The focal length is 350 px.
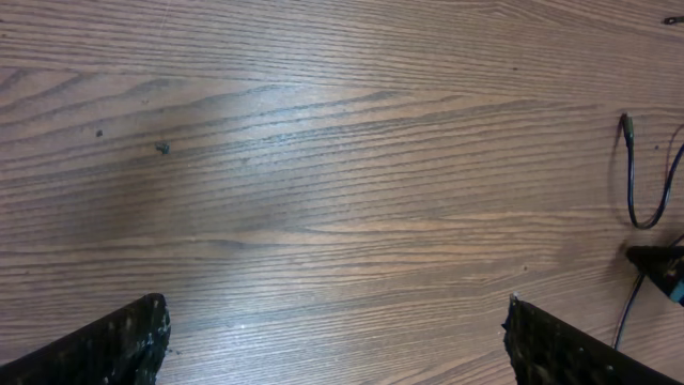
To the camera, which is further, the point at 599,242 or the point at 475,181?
the point at 599,242

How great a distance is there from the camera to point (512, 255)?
38.8cm

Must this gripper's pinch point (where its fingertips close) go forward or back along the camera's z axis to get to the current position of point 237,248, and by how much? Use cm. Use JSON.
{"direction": "forward", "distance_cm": 19.5}

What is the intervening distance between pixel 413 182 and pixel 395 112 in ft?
0.223

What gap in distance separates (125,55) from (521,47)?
0.359m

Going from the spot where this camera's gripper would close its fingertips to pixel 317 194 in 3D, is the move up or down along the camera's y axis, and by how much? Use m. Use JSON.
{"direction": "up", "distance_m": 0.033}

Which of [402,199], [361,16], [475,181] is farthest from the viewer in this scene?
[475,181]

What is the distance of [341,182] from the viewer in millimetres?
312

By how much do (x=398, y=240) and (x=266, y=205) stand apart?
0.429 feet

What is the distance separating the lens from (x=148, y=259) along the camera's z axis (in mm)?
269

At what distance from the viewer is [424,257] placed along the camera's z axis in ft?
1.150

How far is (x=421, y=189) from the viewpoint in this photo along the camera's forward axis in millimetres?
339

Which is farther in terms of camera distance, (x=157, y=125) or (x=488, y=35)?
(x=488, y=35)

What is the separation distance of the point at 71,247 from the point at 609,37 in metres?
0.564

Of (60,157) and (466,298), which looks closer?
(60,157)

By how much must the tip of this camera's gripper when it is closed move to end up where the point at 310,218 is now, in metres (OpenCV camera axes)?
(-0.028, -0.011, 0.212)

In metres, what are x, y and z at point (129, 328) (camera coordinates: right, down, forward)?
(-0.048, 0.030, 0.077)

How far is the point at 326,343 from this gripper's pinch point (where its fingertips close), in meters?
0.258

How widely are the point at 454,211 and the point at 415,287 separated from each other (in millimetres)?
87

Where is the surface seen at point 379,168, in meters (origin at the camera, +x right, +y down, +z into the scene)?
(0.034, -0.023, 0.322)

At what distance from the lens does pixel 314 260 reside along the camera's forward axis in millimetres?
314

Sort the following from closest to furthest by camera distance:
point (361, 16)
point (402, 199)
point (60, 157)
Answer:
1. point (60, 157)
2. point (361, 16)
3. point (402, 199)

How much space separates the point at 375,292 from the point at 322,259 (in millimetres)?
66

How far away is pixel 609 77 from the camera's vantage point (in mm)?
399

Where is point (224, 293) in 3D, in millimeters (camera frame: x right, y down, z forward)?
(-100, 85, 292)

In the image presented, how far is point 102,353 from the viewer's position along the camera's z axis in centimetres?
6.9

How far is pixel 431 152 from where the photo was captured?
337 mm
